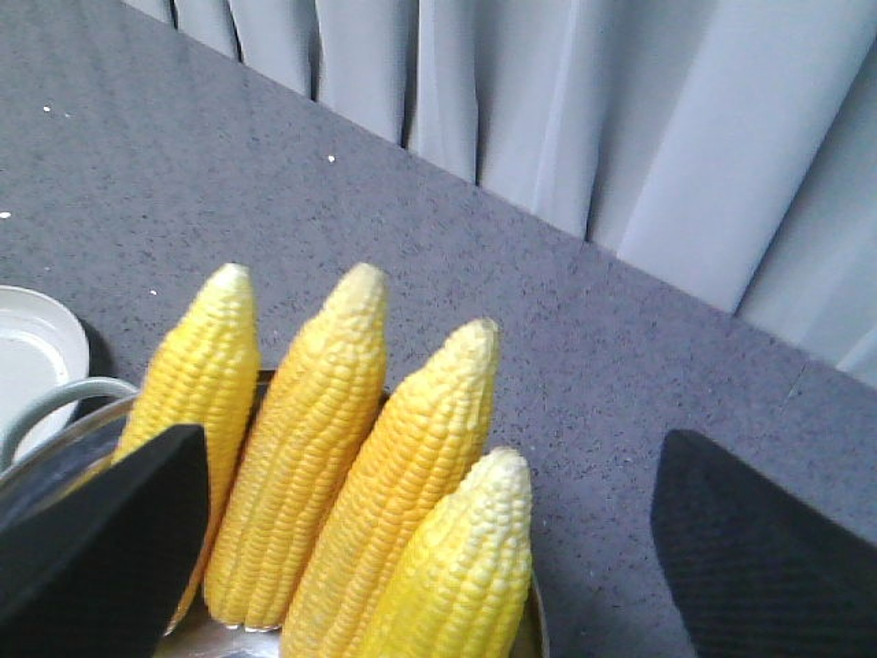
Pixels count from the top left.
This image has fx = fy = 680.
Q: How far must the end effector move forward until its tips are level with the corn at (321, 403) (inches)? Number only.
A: 5.0
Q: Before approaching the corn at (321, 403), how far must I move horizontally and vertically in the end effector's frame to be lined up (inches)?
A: left 1.7 and down 2.2
